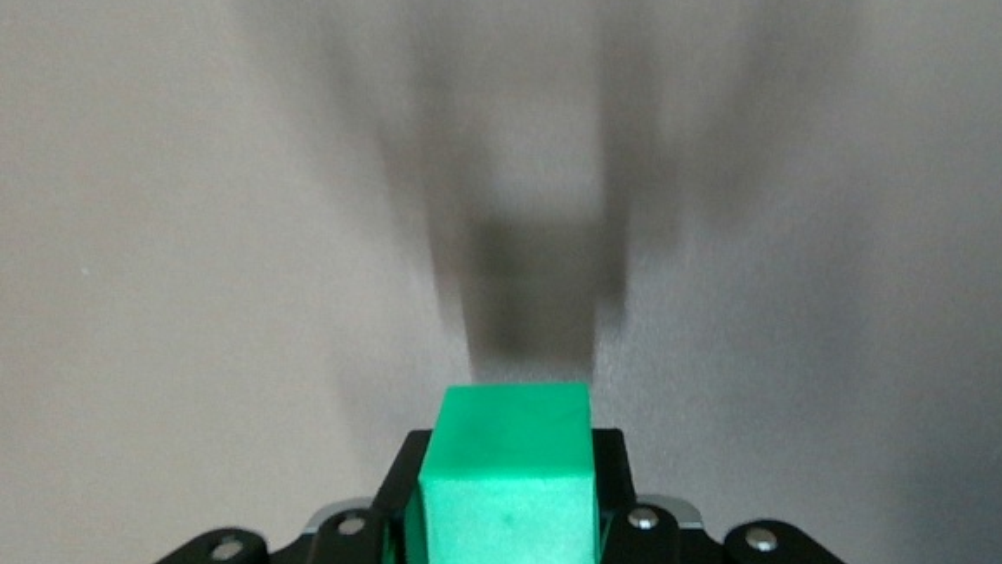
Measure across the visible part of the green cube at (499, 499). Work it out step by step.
True size ≈ 3.2 cm
Endpoints: (424, 502), (595, 497)
Size in pixels = √((595 - 424)² + (502 - 497)²) = 171 px
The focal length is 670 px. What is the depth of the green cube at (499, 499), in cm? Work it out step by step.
Depth = focal length · true size / size in pixels = 670 · 3.2 / 171 = 12.5 cm
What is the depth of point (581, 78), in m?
0.161
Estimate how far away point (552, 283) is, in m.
0.180
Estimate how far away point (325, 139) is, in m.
0.168
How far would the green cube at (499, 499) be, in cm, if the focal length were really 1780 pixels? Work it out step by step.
Depth = focal length · true size / size in pixels = 1780 · 3.2 / 171 = 33.3 cm
